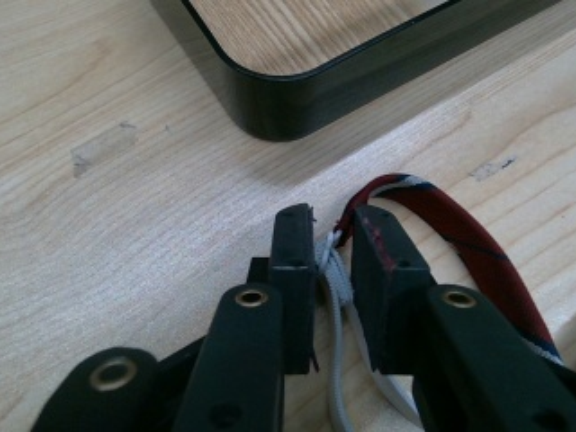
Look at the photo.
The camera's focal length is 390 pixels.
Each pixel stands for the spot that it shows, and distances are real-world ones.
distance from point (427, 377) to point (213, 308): 6 centimeters.
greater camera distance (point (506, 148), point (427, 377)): Point (506, 148).
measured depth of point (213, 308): 11 centimeters.
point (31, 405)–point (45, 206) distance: 5 centimeters.
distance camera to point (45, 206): 12 centimeters.
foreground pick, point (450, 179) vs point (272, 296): Point (272, 296).
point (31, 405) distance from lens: 10 centimeters.
